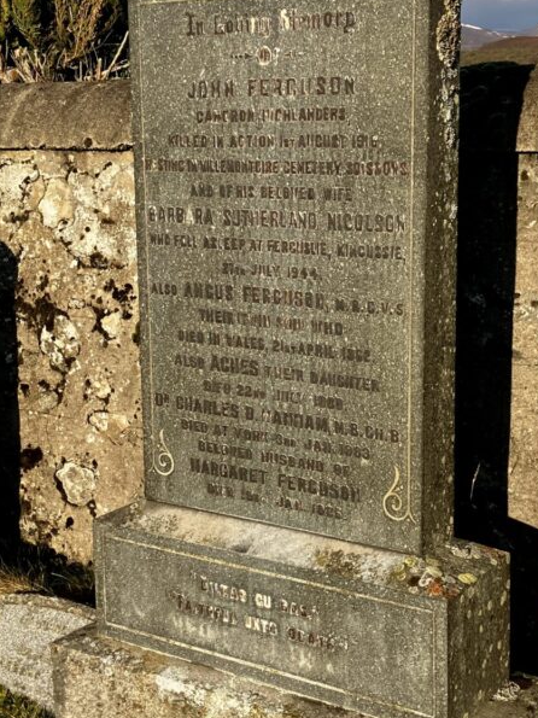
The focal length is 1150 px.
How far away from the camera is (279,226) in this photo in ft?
11.4

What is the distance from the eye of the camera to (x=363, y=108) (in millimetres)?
3230

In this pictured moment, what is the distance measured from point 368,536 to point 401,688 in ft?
1.48

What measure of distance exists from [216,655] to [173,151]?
163 cm

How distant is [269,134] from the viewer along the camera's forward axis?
11.3 ft

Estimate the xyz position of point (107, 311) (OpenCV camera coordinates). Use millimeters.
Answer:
(-718, -209, 5170)

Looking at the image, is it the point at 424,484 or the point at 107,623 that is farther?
the point at 107,623

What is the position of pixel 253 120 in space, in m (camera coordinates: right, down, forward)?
(-0.04, -0.72, 3.47)

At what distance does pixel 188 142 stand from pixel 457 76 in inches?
35.4

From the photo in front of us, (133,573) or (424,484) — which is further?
(133,573)

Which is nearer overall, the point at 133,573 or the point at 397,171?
the point at 397,171

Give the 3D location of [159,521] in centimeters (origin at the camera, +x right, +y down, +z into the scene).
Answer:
(-37, 55, 389)

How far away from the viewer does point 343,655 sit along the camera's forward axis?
11.3 feet

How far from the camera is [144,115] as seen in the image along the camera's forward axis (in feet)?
12.3

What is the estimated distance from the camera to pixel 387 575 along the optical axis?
3361mm

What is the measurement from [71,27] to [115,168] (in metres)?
4.02

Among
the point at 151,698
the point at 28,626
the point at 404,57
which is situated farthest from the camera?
the point at 28,626

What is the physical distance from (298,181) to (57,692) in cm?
195

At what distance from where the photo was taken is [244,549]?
3644 millimetres

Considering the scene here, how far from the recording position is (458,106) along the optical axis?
3270 millimetres

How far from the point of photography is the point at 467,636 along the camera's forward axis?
3327 mm

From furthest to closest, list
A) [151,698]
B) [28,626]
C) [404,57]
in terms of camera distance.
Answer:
[28,626] → [151,698] → [404,57]

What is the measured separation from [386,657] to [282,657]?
0.38 m
